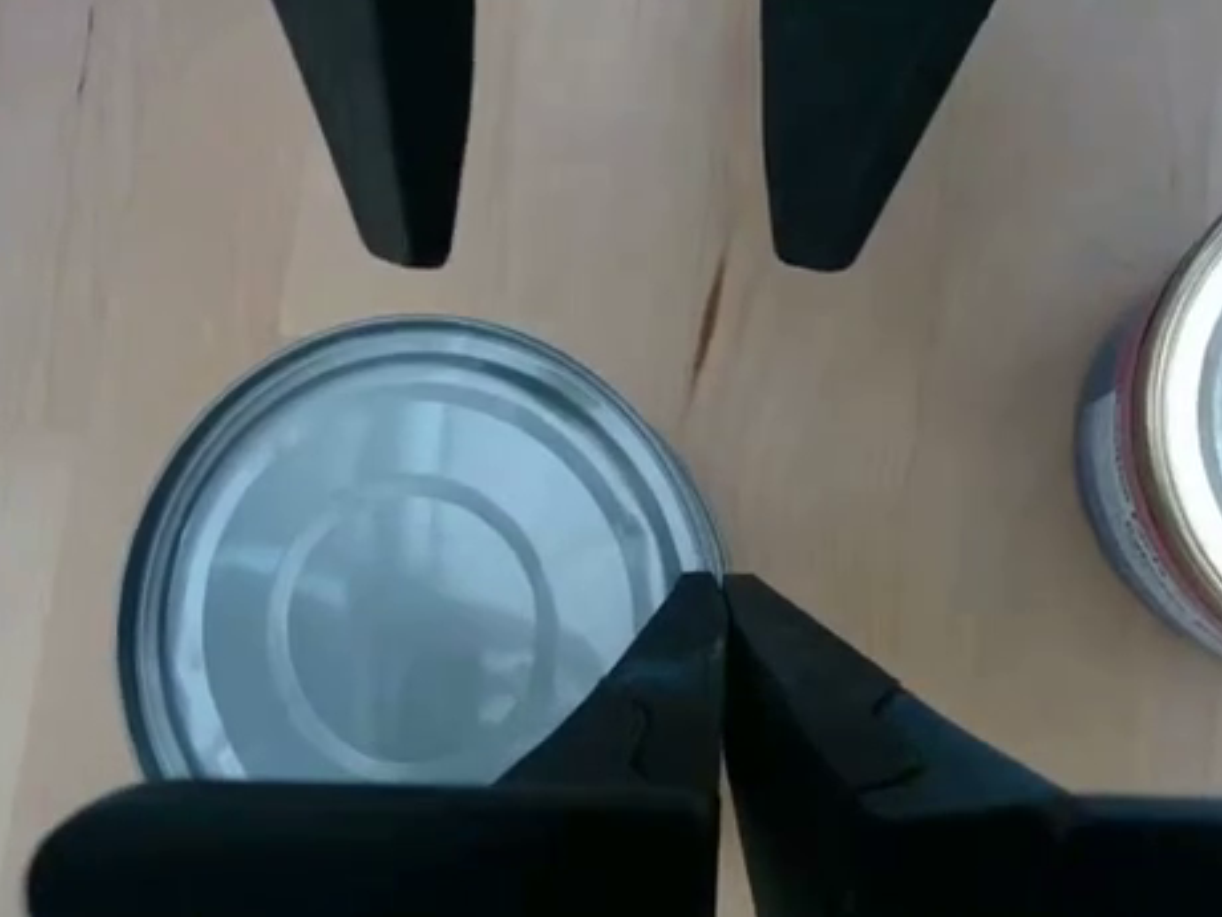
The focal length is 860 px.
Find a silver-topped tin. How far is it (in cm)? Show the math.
Position in the image: (426, 524)
Opposite edges: (135, 543), (720, 556)
Apparent size = √((720 − 135)² + (556 − 543)²) = 585 px
Real size ≈ 8.3 cm
Depth = focal length × real size ÷ apparent size = 860 × 8.3 ÷ 585 = 12.2 cm
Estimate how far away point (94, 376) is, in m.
0.20
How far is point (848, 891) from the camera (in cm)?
5.8
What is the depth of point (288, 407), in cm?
12.5
